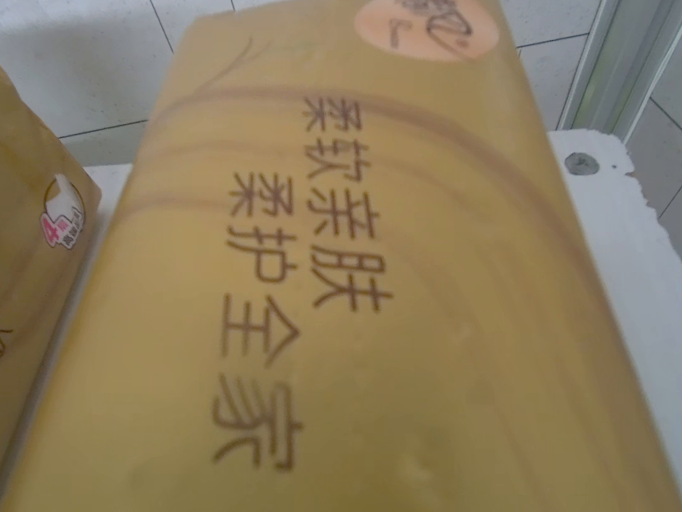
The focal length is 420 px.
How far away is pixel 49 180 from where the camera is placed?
0.492 feet

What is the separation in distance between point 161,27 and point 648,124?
0.929 ft

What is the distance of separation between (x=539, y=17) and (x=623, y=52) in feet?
0.162

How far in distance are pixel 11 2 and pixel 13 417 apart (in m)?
0.176

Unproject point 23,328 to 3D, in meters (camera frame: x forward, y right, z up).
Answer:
(0.133, -0.098, -0.021)

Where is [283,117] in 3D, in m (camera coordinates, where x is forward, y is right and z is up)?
(0.075, -0.010, 0.022)

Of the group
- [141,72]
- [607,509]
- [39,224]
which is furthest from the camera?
[141,72]

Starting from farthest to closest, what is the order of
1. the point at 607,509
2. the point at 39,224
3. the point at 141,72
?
the point at 141,72 → the point at 39,224 → the point at 607,509

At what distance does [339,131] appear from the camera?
0.073 m

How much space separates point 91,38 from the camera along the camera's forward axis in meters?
0.215

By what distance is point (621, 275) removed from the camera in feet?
0.449

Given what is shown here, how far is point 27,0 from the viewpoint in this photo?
0.200m

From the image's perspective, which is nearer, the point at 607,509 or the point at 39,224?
the point at 607,509

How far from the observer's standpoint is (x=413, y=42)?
85 millimetres

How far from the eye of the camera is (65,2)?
0.664 ft

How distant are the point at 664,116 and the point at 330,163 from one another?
0.268 metres

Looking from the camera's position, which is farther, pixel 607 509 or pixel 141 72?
pixel 141 72

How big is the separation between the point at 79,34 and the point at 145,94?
3.7 centimetres

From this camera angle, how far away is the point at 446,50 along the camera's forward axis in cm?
8.4

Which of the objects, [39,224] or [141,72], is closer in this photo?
[39,224]

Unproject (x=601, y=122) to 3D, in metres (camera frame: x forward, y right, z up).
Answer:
(0.264, 0.165, 0.078)

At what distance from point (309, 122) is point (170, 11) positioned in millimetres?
180

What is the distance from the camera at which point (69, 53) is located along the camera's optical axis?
0.219 metres
